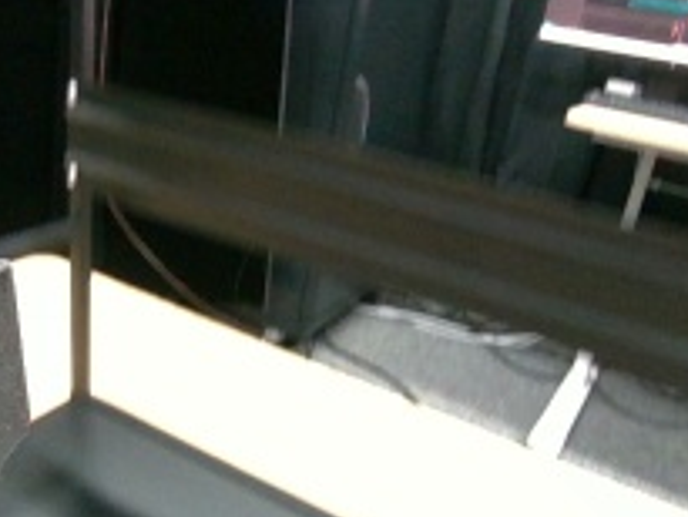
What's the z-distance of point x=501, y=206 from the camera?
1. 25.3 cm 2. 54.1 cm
1
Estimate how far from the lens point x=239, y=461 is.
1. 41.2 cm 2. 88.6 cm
1
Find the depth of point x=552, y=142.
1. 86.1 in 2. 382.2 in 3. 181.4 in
1
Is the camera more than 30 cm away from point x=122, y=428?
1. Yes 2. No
1
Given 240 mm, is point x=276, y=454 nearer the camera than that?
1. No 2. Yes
1
